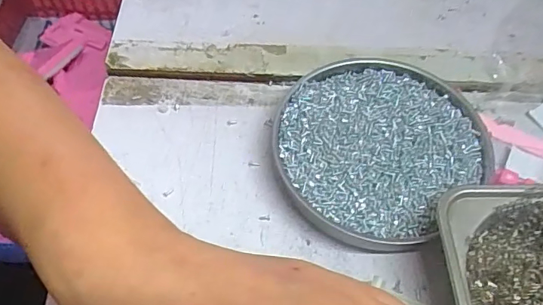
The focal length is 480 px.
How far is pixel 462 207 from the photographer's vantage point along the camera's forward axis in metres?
0.26

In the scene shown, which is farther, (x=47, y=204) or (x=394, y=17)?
(x=394, y=17)

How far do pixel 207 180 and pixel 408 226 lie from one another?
13.0 centimetres

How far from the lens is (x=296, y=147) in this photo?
1.002ft

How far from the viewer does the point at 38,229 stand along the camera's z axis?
17.2 centimetres

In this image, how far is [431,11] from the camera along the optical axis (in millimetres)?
399

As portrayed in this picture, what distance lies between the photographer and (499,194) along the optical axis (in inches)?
10.50

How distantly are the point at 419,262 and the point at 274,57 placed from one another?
17.9 centimetres

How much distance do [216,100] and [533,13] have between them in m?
0.27

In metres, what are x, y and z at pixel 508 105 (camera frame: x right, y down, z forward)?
(0.176, -0.035, 0.356)

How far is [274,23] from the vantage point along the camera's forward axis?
1.259 ft

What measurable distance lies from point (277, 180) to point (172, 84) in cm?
11.1

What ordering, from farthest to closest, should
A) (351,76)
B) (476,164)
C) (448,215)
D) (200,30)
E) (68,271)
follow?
1. (200,30)
2. (351,76)
3. (476,164)
4. (448,215)
5. (68,271)

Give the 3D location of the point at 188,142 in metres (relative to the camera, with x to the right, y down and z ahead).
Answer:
(-0.057, -0.007, 0.330)

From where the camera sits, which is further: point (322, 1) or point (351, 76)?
point (322, 1)

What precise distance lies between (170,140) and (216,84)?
0.188 feet

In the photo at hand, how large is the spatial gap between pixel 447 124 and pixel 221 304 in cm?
21.8

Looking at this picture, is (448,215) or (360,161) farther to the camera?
(360,161)

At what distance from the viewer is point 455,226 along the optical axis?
0.844 feet

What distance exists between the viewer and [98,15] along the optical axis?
4.102 ft

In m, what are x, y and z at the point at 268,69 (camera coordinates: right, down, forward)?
(-0.002, -0.062, 0.358)

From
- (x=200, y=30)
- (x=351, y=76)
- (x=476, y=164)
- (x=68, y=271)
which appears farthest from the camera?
(x=200, y=30)

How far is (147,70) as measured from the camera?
35.4 centimetres
